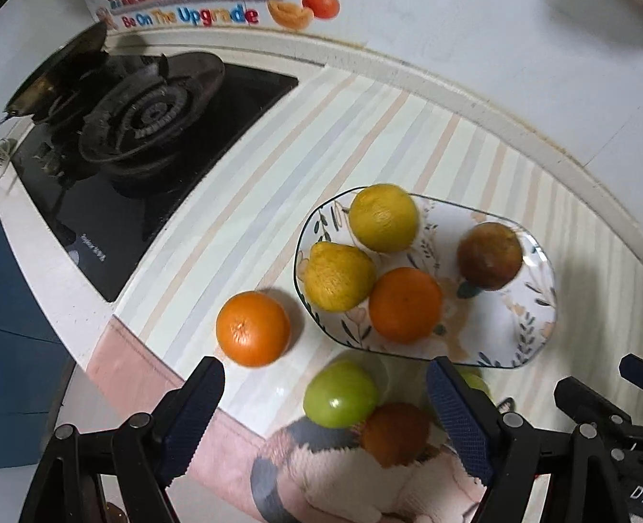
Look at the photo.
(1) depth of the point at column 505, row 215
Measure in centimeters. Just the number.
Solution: 30.7
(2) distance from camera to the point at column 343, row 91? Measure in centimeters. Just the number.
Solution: 37.9
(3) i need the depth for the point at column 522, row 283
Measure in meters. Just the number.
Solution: 0.268
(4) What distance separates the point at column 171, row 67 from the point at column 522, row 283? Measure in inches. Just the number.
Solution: 23.8
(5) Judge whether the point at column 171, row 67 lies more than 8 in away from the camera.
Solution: yes
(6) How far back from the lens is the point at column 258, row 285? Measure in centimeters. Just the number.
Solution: 28.4
